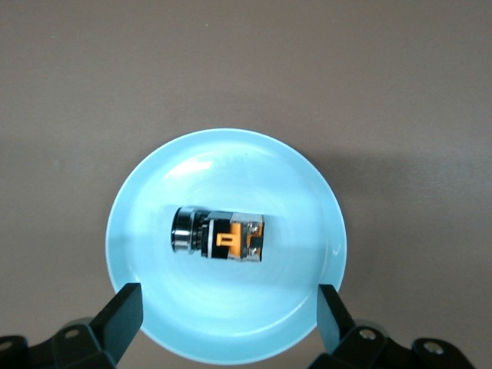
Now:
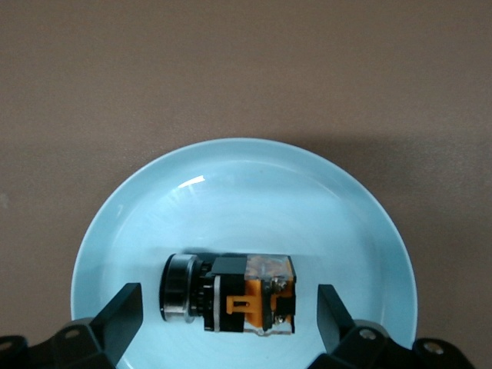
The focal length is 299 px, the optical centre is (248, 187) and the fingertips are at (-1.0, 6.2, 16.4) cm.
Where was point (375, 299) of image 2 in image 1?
[320, 245]
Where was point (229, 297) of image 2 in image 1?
[219, 234]
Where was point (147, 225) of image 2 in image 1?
[162, 188]
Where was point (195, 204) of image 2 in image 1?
[198, 174]
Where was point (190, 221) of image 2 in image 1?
[193, 185]
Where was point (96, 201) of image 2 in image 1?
[125, 170]
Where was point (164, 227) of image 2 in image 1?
[174, 189]
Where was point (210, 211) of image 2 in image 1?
[208, 179]
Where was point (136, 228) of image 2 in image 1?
[154, 190]
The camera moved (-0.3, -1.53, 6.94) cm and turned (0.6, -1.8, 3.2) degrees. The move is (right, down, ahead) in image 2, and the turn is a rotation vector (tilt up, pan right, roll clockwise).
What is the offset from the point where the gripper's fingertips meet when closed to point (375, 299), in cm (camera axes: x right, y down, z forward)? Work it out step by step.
In image 1: (320, 245)
Lens distortion: small
Corrected for the turn = (320, 245) rotated by (-0.6, 1.8, -3.2) degrees = (333, 244)
Shift in y = 244 - 299 = -55 px
Pixels from centre = 244 - 187 = 57 px
Depth = (focal length * move down - pixels from centre * move ahead) / shift = (299 * (-1.53) - 57 * 6.94) / (-55) = (-457.47 - 395.58) / (-55) = -853.05 / (-55) = 15.5 cm
Right of the camera = (x - centre x) * depth / focal length = (375 - 248) * 15.5 / 299 = 6.6 cm
Down from the camera = (y - centre y) * depth / focal length = (299 - 187) * 15.5 / 299 = 5.8 cm
From the fingertips = (right, down, depth) - fingertips = (6.6, 5.8, 15.5) - (-1.0, 6.2, 16.4) = (7.6, -0.4, -0.9) cm
Would the fingertips close on that exact spot? no
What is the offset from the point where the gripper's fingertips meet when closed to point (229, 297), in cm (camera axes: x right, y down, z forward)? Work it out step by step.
In image 1: (219, 234)
Lens distortion: small
Corrected for the turn = (219, 234) rotated by (-0.6, 1.8, -3.2) degrees = (231, 238)
Shift in y = 238 - 297 = -59 px
Pixels from centre = 238 - 187 = 51 px
Depth = (focal length * move down - pixels from centre * move ahead) / shift = (299 * (-1.53) - 51 * 6.94) / (-59) = (-457.47 - 353.94) / (-59) = -811.41 / (-59) = 13.8 cm
Right of the camera = (x - centre x) * depth / focal length = (229 - 248) * 13.8 / 299 = -0.9 cm
Down from the camera = (y - centre y) * depth / focal length = (297 - 187) * 13.8 / 299 = 5.1 cm
From the fingertips = (right, down, depth) - fingertips = (-0.9, 5.1, 13.8) - (-1.0, 6.2, 16.4) = (0.1, -1.1, -2.6) cm
Would the fingertips close on that exact spot? maybe
